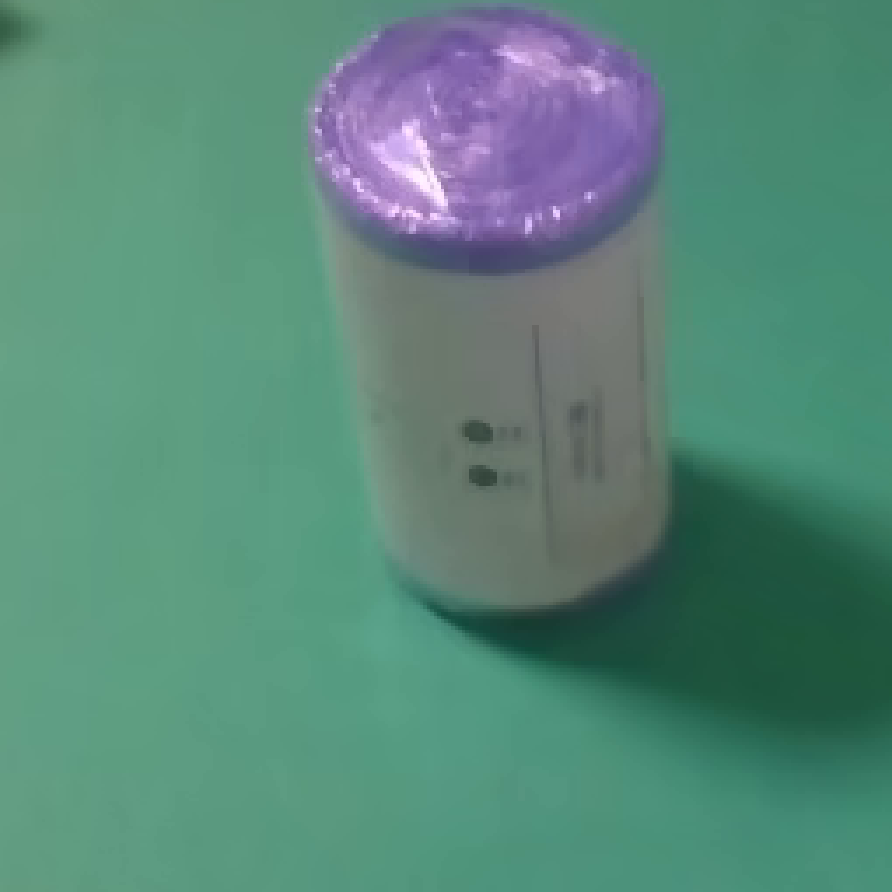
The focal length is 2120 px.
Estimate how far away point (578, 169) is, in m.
0.370
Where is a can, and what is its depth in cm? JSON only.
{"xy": [491, 323], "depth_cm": 37.3}
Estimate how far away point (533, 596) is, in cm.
43.8
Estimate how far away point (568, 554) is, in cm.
43.1
